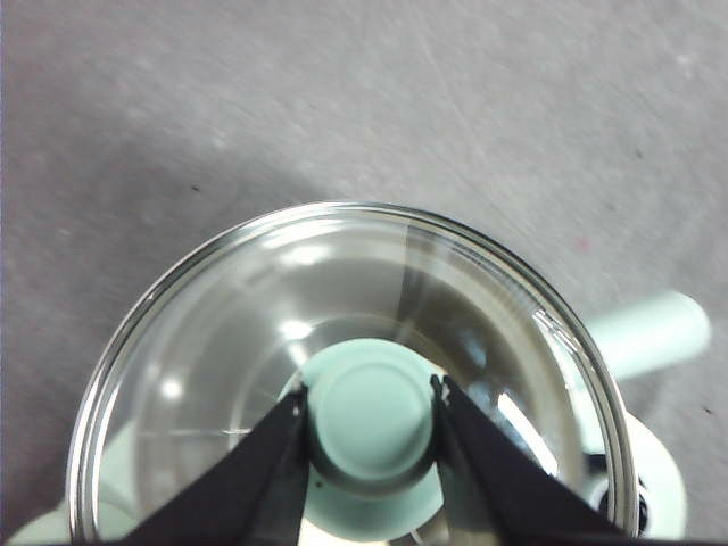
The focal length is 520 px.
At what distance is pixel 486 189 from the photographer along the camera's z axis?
0.370 metres

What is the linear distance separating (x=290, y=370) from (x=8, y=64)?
1.131 ft

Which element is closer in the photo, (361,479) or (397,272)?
(361,479)

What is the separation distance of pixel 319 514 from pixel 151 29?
1.269 feet

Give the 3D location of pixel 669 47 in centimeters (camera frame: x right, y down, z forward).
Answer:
(24.0, -18.3, 41.9)

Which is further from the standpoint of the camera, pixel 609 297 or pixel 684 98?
pixel 684 98

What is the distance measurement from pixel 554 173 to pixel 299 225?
0.260 meters

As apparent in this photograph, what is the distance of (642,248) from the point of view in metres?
0.367

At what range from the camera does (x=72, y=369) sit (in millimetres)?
312

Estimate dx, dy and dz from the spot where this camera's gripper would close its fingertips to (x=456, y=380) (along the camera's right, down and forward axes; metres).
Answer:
(0.028, 0.007, 0.056)

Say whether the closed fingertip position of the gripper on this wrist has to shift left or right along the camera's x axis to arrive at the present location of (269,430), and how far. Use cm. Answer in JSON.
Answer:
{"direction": "left", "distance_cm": 2.0}

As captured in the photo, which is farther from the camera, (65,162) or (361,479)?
(65,162)

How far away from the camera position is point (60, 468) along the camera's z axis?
0.297m

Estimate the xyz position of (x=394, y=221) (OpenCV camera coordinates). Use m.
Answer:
(0.008, -0.018, 0.181)

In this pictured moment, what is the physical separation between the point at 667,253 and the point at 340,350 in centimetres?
33.2

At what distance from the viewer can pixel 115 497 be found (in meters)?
0.150

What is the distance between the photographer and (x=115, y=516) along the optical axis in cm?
14.8

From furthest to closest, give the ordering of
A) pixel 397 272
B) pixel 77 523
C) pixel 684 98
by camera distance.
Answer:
pixel 684 98 → pixel 397 272 → pixel 77 523

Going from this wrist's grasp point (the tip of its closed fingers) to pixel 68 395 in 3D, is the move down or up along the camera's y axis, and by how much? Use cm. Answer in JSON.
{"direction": "down", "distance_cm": 4.3}

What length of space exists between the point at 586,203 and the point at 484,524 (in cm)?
33.4

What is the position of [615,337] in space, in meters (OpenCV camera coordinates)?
(0.106, 0.028, 0.226)

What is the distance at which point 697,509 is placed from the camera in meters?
0.321

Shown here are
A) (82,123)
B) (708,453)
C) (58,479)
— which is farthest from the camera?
(82,123)

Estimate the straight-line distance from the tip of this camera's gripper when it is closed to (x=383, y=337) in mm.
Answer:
71

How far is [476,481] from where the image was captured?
8.5 cm

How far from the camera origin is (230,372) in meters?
0.179

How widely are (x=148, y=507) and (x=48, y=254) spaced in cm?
23.8
